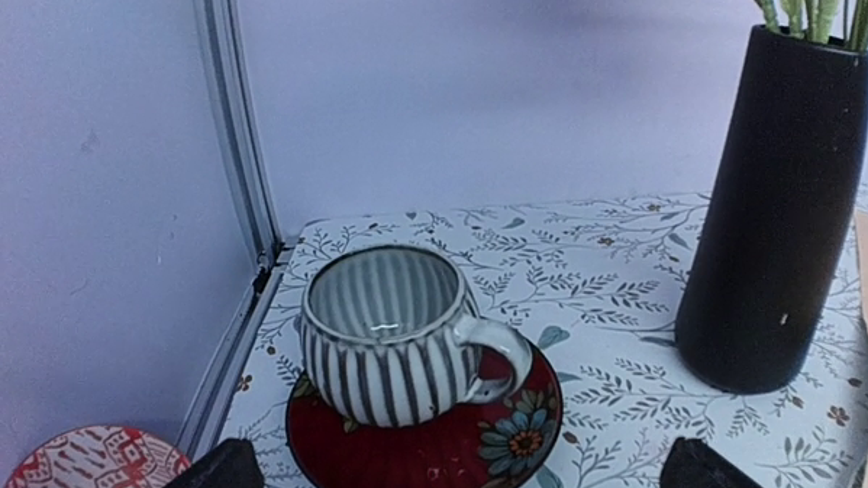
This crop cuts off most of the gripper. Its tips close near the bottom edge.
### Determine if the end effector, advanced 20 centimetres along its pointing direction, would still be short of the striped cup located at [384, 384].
No.

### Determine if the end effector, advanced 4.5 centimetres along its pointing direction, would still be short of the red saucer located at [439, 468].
Yes.

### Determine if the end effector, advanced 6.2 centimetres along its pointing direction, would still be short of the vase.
Yes.

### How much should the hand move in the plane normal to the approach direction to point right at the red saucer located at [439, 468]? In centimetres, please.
1.1 to the left, 13.1 down

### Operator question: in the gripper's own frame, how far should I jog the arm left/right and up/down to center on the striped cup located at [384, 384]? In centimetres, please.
3.6 to the left, 7.9 down

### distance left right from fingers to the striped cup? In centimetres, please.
3.6 to the left

